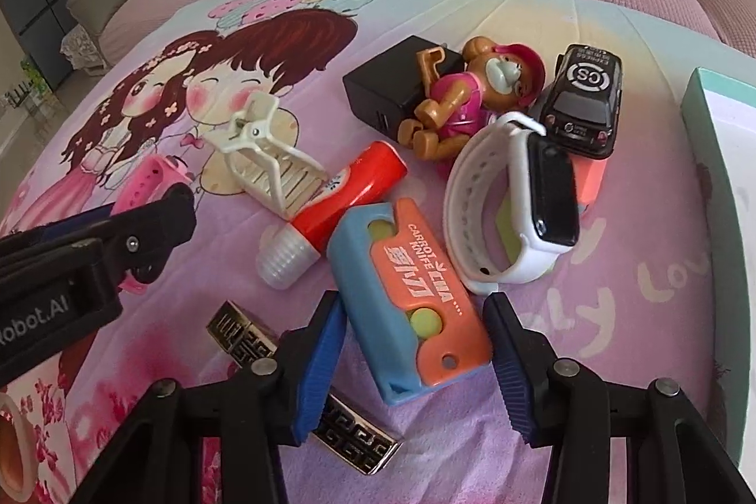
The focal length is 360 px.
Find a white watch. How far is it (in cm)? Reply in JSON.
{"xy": [514, 144], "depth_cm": 10.7}
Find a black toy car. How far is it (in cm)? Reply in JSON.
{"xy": [578, 113], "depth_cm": 11.9}
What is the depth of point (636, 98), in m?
0.169
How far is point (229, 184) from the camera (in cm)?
17.5
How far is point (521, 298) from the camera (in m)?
0.124
